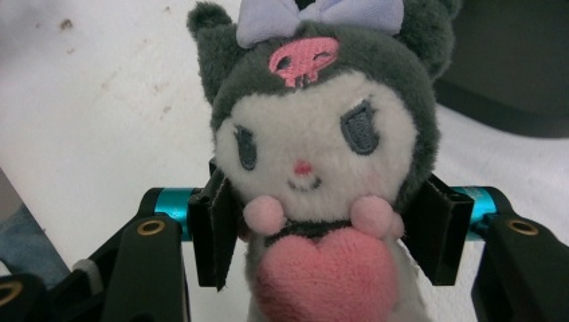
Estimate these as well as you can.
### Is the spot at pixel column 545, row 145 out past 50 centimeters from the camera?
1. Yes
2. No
2. No

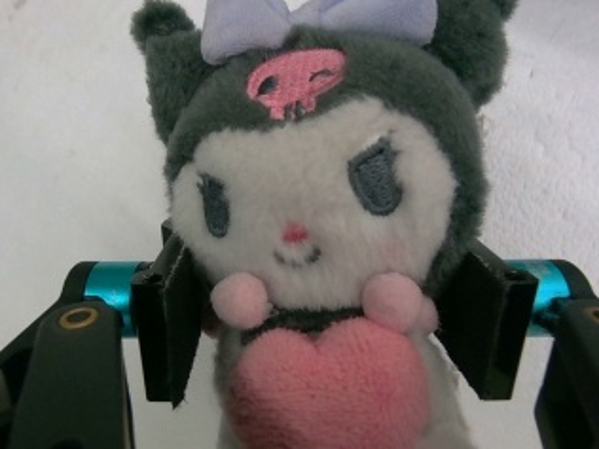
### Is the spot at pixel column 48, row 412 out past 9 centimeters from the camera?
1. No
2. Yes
1. No

